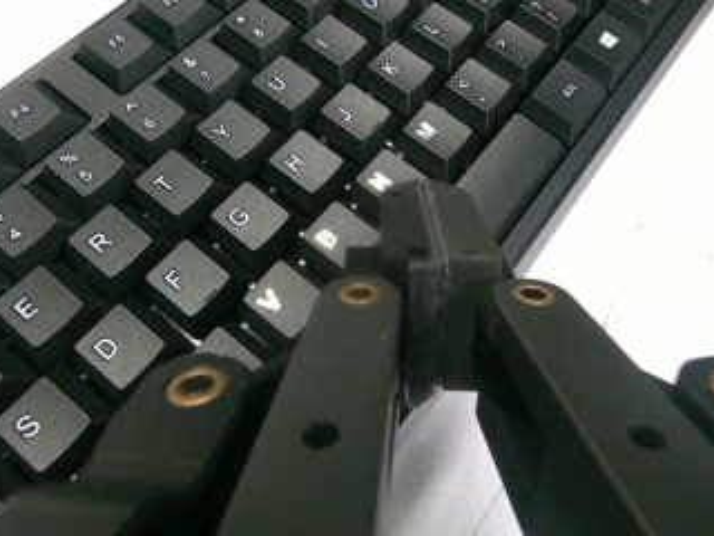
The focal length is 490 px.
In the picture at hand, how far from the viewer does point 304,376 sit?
0.196 ft

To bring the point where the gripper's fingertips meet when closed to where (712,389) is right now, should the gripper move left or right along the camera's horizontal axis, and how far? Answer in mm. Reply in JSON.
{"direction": "right", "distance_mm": 33}

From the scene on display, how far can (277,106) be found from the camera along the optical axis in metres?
0.12

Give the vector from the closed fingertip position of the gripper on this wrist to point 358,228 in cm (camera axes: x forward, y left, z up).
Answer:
(0.3, 1.1, 0.4)

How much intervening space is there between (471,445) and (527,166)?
69 millimetres

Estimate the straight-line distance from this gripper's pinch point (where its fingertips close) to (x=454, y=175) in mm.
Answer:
26

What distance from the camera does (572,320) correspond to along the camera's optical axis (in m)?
0.07

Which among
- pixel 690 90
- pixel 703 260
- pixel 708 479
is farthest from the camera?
pixel 690 90

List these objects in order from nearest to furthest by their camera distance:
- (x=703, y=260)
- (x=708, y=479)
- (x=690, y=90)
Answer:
(x=708, y=479) → (x=703, y=260) → (x=690, y=90)

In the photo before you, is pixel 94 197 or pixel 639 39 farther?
pixel 639 39

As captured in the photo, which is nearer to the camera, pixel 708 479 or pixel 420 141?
pixel 708 479

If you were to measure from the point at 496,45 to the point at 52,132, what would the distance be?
115 mm

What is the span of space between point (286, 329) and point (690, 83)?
0.15m

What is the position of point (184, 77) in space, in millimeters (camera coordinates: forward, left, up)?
(124, 43, 48)

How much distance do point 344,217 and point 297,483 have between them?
0.238ft

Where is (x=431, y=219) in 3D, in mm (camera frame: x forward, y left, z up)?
(87, -14, 9)

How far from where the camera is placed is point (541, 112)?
0.12 metres

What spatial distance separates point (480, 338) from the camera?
0.256ft

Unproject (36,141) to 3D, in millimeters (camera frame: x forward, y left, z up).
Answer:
(118, 75, 30)

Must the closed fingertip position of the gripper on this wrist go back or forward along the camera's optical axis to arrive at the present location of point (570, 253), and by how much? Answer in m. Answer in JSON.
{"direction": "forward", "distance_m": 0.023}

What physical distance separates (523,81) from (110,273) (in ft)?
0.37

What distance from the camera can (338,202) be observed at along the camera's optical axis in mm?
113

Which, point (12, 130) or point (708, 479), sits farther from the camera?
point (12, 130)

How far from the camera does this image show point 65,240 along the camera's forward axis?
0.11m

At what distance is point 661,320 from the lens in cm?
12.3

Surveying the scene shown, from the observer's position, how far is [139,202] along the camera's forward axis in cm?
11.5

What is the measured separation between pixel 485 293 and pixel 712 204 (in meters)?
0.10
